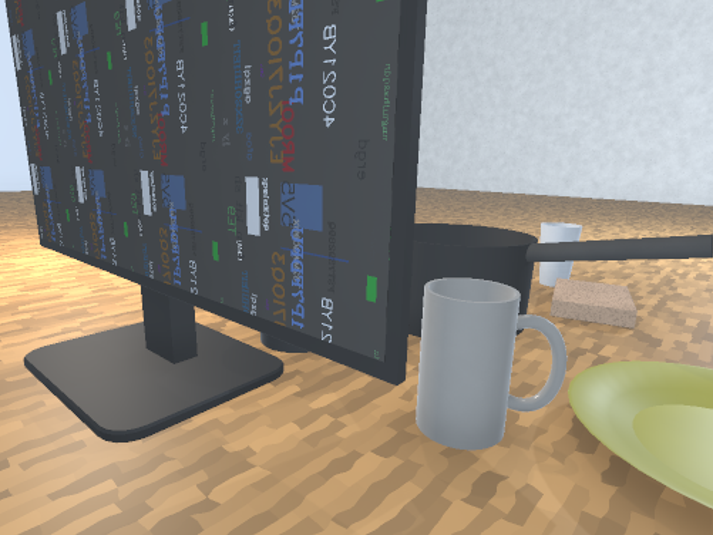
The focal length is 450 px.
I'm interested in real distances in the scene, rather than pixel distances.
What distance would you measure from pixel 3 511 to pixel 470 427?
0.964 feet

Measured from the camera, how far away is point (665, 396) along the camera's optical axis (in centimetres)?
39.6

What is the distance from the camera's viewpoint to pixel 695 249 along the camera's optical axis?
41.5 centimetres

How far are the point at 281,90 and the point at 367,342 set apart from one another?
0.505ft

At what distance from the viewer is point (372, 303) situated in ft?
0.799

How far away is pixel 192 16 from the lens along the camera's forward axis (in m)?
0.305

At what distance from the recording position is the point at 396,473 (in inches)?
11.72

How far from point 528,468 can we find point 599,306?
14.52 inches

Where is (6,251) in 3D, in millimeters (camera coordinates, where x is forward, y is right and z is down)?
(959, -749, -34)

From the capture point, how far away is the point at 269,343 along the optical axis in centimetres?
49.1

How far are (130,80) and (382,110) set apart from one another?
0.263 metres

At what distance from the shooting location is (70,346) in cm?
46.0

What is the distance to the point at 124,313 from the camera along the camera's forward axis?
0.592m

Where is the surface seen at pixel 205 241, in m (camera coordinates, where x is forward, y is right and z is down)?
(0.339, -0.114, -0.020)

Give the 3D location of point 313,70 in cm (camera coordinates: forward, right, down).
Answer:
(24.4, -2.3, -10.6)

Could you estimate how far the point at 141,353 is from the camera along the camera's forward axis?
448mm

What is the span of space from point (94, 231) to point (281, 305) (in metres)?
0.294
